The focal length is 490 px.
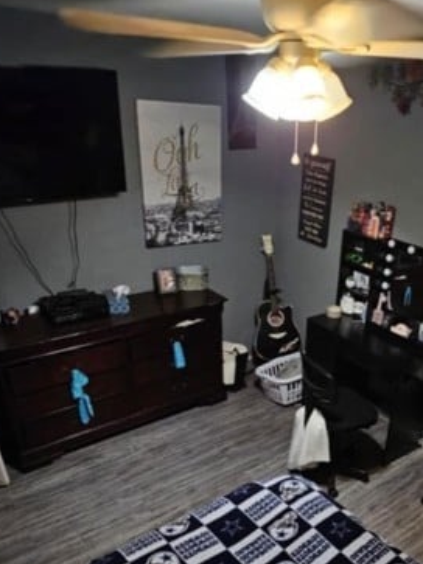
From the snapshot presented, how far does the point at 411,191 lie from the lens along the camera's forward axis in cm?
297

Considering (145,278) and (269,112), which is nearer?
(269,112)

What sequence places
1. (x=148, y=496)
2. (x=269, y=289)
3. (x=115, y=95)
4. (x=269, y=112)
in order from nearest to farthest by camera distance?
(x=269, y=112) < (x=148, y=496) < (x=115, y=95) < (x=269, y=289)

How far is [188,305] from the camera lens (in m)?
3.35

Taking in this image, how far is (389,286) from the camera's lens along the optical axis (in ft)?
10.2

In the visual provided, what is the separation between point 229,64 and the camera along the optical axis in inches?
141

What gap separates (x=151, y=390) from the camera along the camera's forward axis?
330 centimetres

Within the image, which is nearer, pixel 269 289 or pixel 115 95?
pixel 115 95

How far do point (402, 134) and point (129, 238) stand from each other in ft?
6.07

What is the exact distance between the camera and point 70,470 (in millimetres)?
2943

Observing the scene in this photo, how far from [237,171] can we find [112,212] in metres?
0.97

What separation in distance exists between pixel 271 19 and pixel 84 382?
228cm

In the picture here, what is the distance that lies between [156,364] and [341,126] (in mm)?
2005

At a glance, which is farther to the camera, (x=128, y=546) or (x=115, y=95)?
(x=115, y=95)

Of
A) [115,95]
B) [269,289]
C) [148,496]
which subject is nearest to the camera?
[148,496]

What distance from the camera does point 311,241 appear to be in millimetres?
3747

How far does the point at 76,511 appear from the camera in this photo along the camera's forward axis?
260 centimetres

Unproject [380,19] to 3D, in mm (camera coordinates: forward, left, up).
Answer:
(1675, -557, 815)

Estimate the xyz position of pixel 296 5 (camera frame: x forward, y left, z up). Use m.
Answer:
(1.27, -0.22, 0.63)

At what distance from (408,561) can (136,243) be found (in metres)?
2.64

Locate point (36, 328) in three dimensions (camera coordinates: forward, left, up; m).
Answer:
(3.03, 0.97, -0.31)

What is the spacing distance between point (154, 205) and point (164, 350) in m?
0.97

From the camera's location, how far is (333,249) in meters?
3.59
